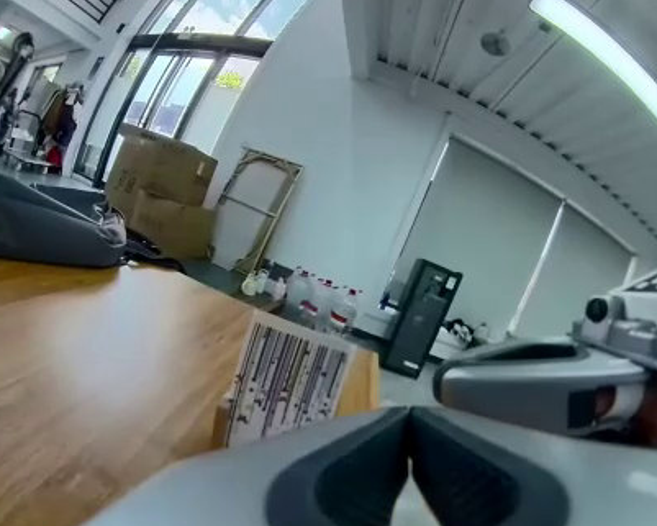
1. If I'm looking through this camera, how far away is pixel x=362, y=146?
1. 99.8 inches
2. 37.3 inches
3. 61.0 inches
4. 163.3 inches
1. 99.8 inches
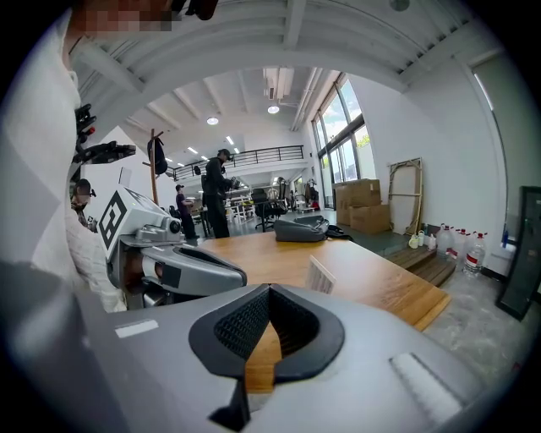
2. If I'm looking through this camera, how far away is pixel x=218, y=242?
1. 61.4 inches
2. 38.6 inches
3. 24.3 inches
2. 38.6 inches
